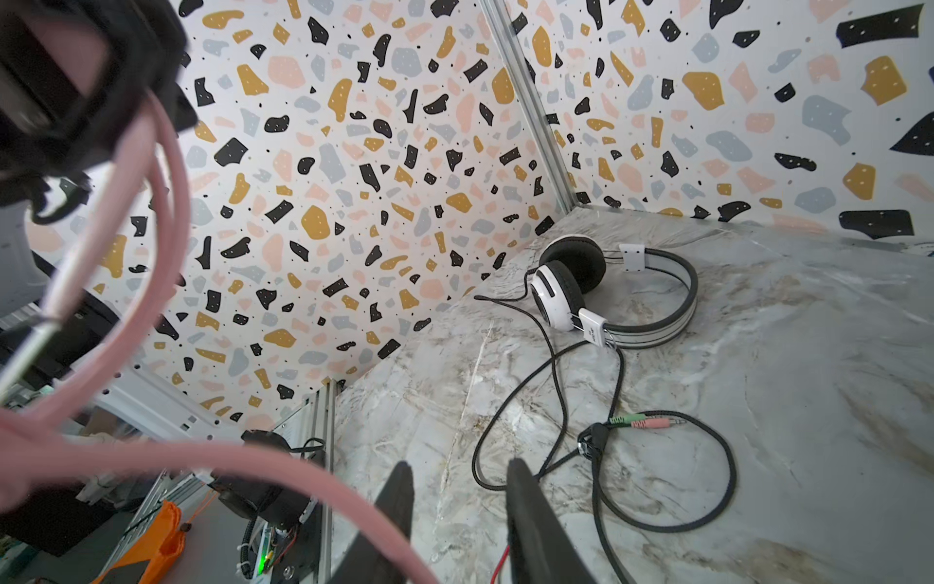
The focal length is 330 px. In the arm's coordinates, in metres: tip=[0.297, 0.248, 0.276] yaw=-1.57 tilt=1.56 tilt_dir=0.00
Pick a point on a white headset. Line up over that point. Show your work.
White headset: at (551, 298)
Where the gripper would land: below the image
Gap right in the image: about 0.056 m
Gap up in the image: about 0.337 m
Image right, in the arm's axes = (cos(yaw), sin(yaw)) = (cos(-1.57), sin(-1.57)) = (0.001, -1.000)
Image up, in the arm's axes = (-sin(yaw), cos(yaw)) = (1.000, 0.001)
Move = gap right * image right + gap up * image up = 0.056 * (0.001, -1.000) + 0.337 * (1.000, 0.001) = (0.337, -0.056) m
New position = tip + move = (0.297, 0.248) + (0.337, -0.056) = (0.634, 0.192) m
Length of the move = sqrt(0.337^2 + (-0.056)^2) = 0.342 m
Already lined up (within 0.02 m)? 0.342 >= 0.02, so no
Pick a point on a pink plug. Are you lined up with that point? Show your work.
Pink plug: at (661, 423)
Where the gripper would land: below the image
Gap right in the image: about 0.101 m
Gap up in the image: about 0.171 m
Image right, in the arm's axes = (cos(yaw), sin(yaw)) = (cos(-1.57), sin(-1.57)) = (0.001, -1.000)
Image up, in the arm's axes = (-sin(yaw), cos(yaw)) = (1.000, 0.001)
Move = gap right * image right + gap up * image up = 0.101 * (0.001, -1.000) + 0.171 * (1.000, 0.001) = (0.171, -0.101) m
New position = tip + move = (0.297, 0.248) + (0.171, -0.101) = (0.468, 0.147) m
Length of the move = sqrt(0.171^2 + (-0.101)^2) = 0.199 m
Lined up (within 0.02 m)? 0.199 >= 0.02, so no
